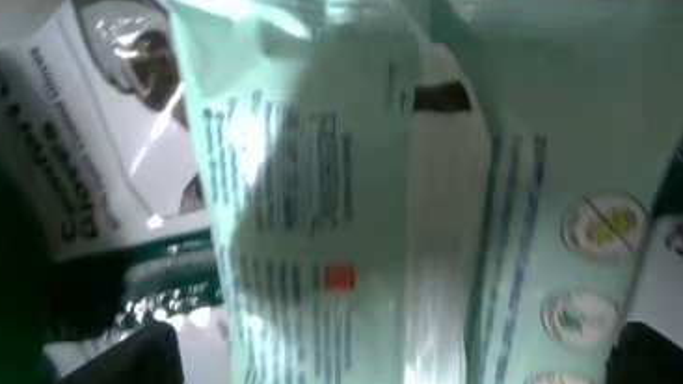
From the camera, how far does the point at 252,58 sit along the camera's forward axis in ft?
0.309

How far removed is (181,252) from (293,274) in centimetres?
4.0

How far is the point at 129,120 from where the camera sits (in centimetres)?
12.3

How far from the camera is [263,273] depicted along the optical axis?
4.22 inches

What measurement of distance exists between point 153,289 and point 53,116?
43 millimetres

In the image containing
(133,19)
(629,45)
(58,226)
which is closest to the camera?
(629,45)

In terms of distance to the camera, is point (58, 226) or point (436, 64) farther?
point (58, 226)

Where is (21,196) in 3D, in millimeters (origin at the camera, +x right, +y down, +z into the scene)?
(-71, 1, 141)

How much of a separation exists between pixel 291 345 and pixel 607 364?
5.6 cm

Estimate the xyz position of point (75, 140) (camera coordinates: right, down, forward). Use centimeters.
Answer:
(-5.5, -1.1, 12.9)

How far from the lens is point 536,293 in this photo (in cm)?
9.8

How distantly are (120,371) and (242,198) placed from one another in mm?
33

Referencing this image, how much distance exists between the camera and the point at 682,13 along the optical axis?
86mm

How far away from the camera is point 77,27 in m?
0.117

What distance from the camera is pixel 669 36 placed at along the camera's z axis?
3.36 inches

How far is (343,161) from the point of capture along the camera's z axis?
0.094 metres

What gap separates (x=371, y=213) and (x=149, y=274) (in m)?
0.065

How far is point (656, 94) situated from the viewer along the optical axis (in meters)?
0.085

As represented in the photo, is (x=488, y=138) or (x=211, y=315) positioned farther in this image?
(x=211, y=315)

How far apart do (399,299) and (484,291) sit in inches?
0.57

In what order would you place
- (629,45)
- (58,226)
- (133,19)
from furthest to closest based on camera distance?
(58,226) > (133,19) > (629,45)

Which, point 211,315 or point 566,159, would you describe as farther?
point 211,315

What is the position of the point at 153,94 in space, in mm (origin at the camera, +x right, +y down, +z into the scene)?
(-36, -19, 119)
